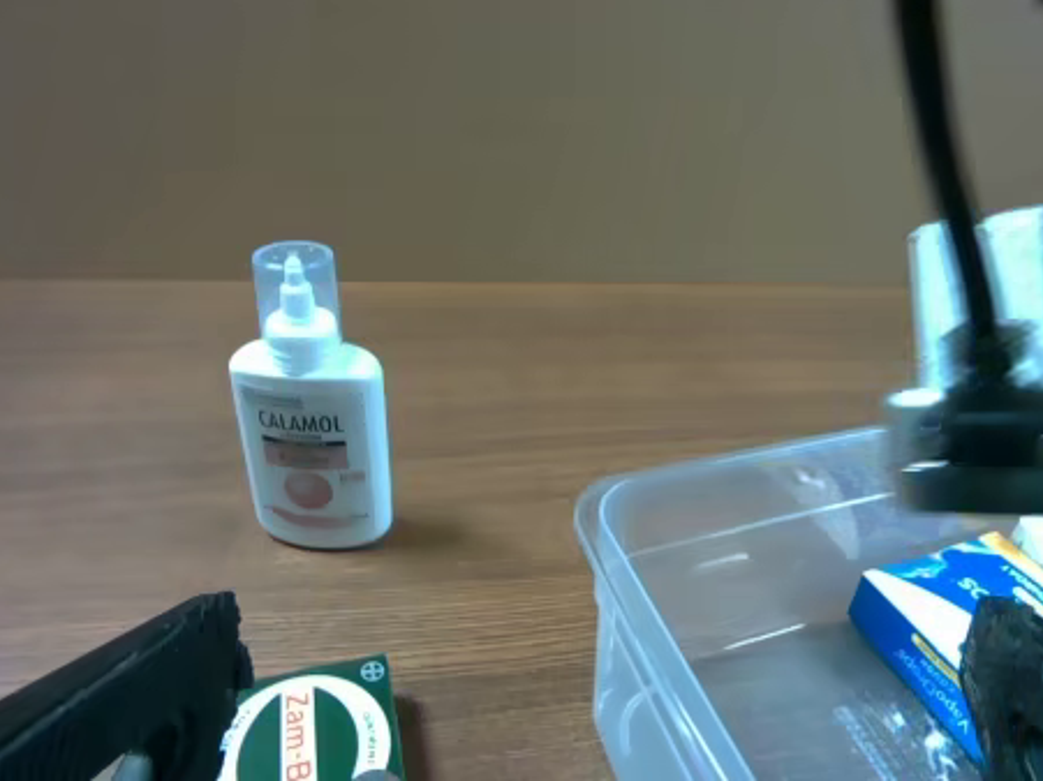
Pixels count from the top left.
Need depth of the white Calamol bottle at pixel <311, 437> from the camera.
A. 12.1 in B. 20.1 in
A
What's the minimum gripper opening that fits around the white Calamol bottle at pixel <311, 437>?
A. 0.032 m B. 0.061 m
B
